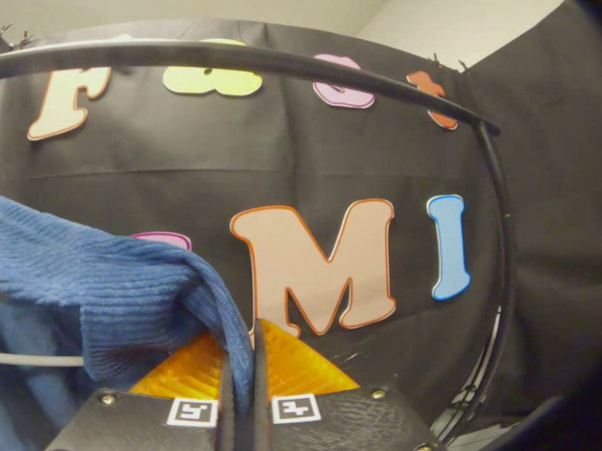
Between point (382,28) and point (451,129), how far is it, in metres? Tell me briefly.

1.513m or so.

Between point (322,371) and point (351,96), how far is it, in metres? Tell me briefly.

0.716m or so.

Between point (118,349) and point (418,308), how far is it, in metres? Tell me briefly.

0.606m or so.

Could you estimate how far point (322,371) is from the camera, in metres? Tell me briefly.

Depth: 0.096m.

